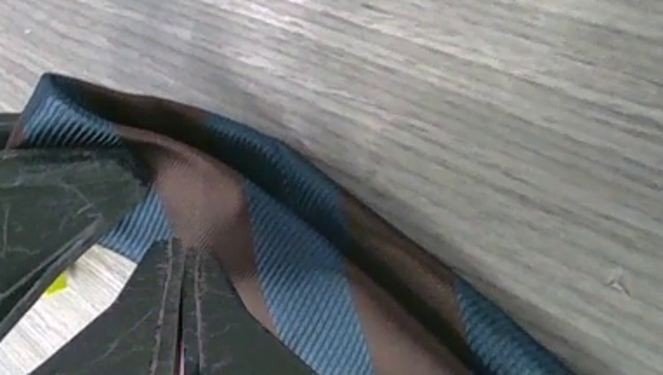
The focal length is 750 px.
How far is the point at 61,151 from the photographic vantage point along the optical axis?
5.97 inches

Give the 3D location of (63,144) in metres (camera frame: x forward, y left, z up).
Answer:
(0.153, 0.057, 0.009)

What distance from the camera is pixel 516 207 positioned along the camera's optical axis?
14.4 cm

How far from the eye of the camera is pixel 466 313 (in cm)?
15.2

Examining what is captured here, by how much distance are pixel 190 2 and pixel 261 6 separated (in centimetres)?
2.4

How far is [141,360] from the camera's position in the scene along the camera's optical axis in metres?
0.084

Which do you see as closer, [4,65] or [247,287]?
[247,287]

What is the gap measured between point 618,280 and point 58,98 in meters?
0.110

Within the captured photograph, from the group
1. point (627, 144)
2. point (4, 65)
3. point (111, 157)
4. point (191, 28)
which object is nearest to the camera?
point (627, 144)

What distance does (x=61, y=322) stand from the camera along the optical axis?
0.265 m

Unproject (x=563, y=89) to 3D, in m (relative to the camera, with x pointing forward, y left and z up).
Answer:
(0.133, -0.038, 0.016)

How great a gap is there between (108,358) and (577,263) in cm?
8.8

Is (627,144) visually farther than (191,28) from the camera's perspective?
No

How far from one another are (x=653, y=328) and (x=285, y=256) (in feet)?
0.226

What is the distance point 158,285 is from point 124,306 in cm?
1.1

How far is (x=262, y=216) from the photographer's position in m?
0.165

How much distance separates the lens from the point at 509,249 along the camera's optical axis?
147 mm

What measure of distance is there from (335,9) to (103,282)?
0.132 meters

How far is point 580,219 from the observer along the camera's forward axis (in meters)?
0.138

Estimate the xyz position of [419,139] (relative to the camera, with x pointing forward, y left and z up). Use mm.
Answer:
(153, -16, 9)

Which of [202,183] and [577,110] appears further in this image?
[202,183]

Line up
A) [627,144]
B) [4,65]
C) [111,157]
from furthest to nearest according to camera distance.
1. [4,65]
2. [111,157]
3. [627,144]

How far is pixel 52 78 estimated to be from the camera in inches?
5.95
